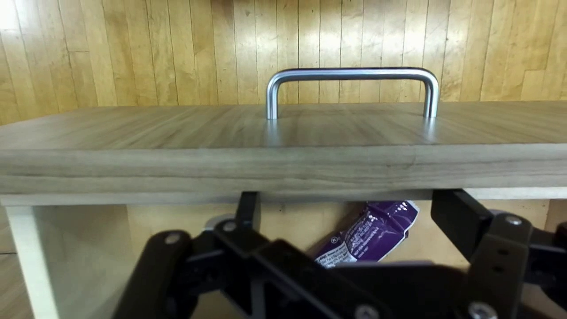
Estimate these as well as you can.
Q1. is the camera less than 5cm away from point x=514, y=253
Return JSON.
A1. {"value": false}

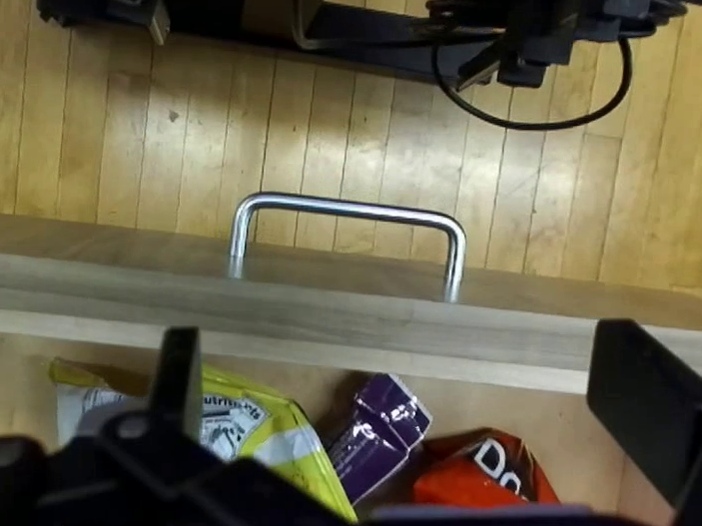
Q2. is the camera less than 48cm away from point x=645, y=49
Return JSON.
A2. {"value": false}

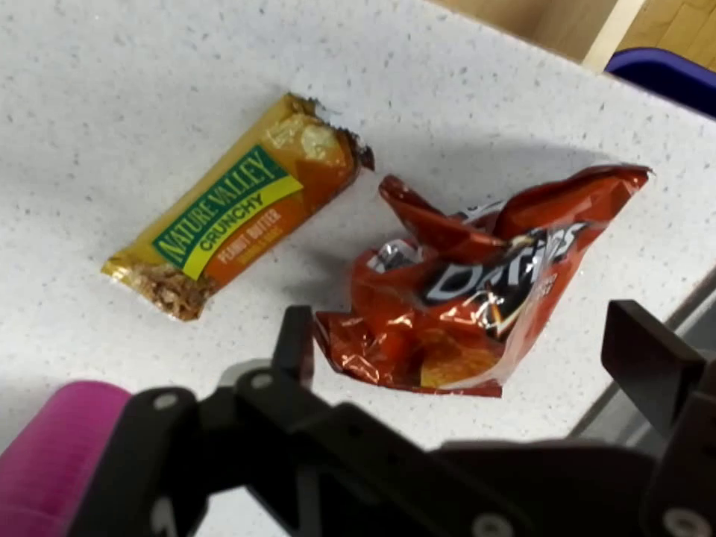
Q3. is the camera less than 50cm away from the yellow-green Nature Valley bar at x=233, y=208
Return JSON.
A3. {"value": true}

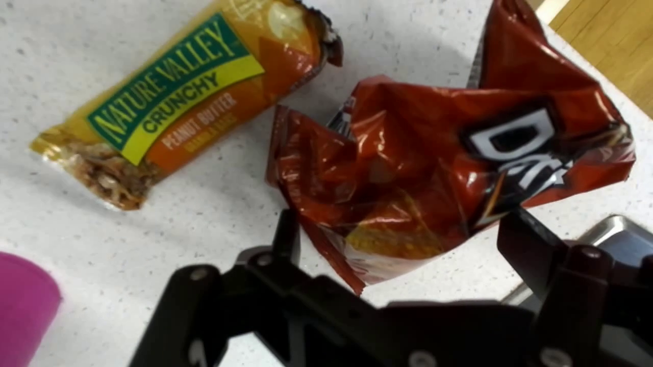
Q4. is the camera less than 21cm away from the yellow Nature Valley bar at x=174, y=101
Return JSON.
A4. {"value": true}

